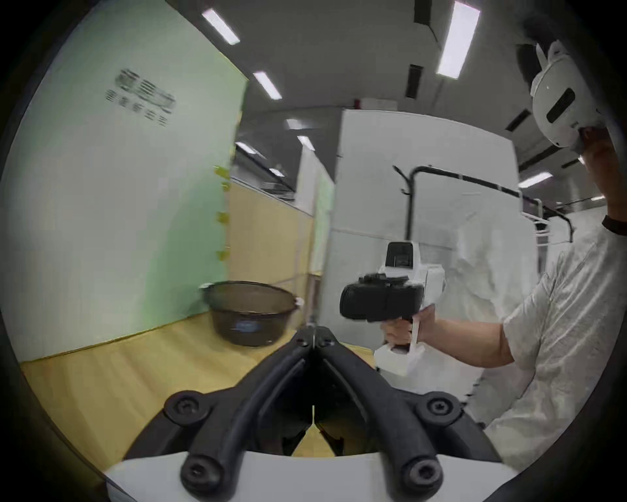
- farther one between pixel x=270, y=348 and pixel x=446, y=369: pixel x=446, y=369
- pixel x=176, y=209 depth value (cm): 58
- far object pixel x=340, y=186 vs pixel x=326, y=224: pixel x=326, y=224
